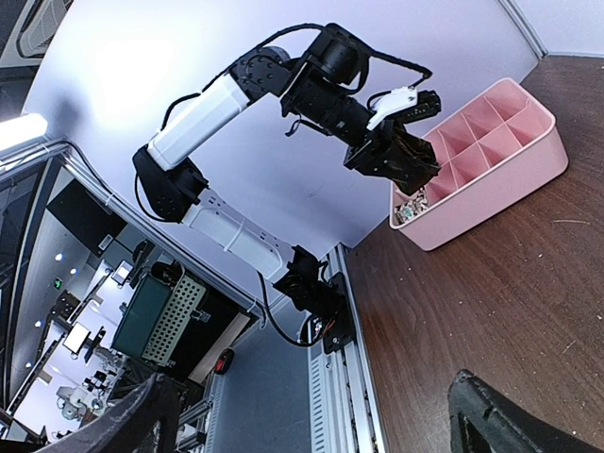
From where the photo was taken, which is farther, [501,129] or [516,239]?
[501,129]

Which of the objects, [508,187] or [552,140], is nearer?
[552,140]

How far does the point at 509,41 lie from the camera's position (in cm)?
58.3

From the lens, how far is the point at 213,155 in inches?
27.55

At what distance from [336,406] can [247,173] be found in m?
0.523

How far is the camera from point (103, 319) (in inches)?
116.98

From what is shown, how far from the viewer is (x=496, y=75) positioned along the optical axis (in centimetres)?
62.2

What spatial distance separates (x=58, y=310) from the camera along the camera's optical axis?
9.631 ft

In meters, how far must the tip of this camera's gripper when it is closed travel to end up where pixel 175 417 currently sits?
0.050

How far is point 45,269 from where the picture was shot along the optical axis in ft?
11.339

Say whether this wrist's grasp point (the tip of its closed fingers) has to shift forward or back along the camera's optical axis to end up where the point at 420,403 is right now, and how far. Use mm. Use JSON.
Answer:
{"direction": "forward", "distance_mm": 246}

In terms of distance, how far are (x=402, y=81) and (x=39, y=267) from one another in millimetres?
4984

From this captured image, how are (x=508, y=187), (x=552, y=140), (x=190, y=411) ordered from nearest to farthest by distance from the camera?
1. (x=552, y=140)
2. (x=508, y=187)
3. (x=190, y=411)

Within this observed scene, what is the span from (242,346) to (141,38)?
32.70 inches

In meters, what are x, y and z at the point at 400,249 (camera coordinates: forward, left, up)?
(0.592, -0.179, -0.048)

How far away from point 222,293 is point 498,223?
70.5 cm

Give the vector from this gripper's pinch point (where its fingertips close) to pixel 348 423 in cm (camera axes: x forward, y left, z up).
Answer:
(30.8, -5.9, -23.3)

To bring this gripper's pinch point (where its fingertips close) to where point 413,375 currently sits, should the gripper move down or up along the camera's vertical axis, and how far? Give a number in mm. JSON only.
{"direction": "down", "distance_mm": 146}

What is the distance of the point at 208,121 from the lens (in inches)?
16.01

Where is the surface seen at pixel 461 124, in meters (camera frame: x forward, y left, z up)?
(0.549, -0.300, 0.194)

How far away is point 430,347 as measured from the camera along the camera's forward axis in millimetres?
387

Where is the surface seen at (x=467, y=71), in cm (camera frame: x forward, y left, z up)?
(62.1, -37.4, 35.6)

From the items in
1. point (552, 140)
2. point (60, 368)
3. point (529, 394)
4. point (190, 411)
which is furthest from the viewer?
point (60, 368)

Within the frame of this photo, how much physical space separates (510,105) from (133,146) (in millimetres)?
804

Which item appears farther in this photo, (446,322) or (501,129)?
(501,129)

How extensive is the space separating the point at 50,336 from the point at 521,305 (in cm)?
395.4

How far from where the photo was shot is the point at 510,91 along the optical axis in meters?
0.462
